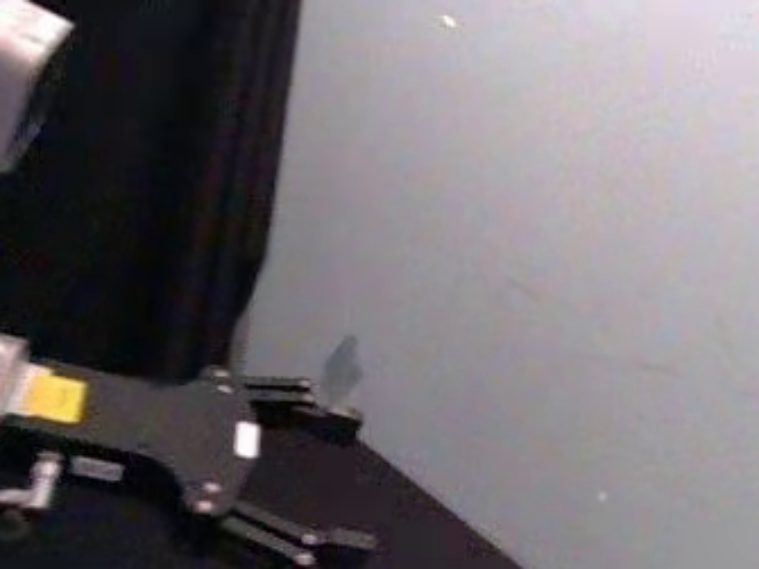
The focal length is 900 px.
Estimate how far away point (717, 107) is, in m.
0.525
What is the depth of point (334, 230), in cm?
88.3
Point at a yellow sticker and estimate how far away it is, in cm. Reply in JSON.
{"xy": [53, 397], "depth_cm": 34.7}
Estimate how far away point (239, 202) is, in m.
0.981
